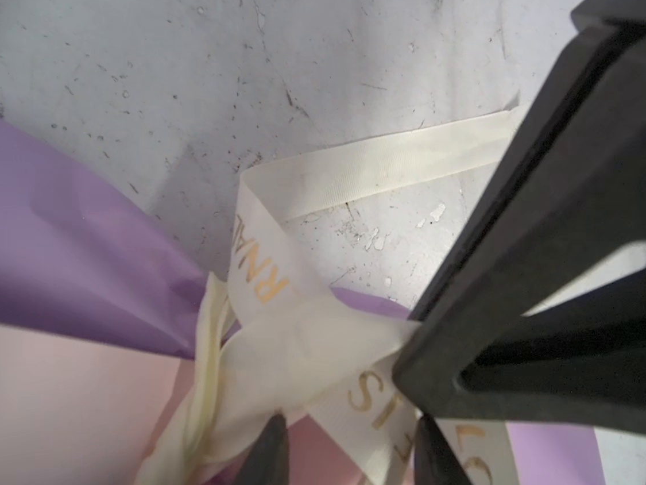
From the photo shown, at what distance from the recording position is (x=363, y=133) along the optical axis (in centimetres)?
19.0

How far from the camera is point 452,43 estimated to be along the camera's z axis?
20.0 centimetres

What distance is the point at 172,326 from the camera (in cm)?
10.7

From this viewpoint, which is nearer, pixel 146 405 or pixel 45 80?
pixel 146 405

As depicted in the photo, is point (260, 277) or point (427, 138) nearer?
point (260, 277)

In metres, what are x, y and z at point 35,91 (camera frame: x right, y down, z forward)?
(-0.115, -0.057, 0.163)

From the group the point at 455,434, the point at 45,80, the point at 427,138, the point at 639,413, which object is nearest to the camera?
the point at 639,413

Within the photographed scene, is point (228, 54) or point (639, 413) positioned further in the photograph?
point (228, 54)

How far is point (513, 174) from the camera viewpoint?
0.232 ft

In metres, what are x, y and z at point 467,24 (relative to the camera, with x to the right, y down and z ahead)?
(0.079, -0.112, 0.202)

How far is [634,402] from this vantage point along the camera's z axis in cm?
6.5

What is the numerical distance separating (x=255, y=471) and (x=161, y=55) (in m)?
0.16

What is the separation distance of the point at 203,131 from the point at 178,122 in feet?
0.04

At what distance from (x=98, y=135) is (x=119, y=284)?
90mm

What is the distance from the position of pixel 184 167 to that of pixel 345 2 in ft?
0.36

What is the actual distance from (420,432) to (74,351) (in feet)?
0.25

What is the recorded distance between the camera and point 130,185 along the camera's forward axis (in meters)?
0.17

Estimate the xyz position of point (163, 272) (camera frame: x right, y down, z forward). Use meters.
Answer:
(-0.047, 0.008, 0.121)

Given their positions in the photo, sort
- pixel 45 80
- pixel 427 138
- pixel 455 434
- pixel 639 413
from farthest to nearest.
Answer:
pixel 427 138 → pixel 45 80 → pixel 455 434 → pixel 639 413

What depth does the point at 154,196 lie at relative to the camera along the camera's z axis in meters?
0.17

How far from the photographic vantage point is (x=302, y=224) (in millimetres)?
184

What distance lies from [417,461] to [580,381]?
0.04 metres

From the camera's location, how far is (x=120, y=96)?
0.17 meters
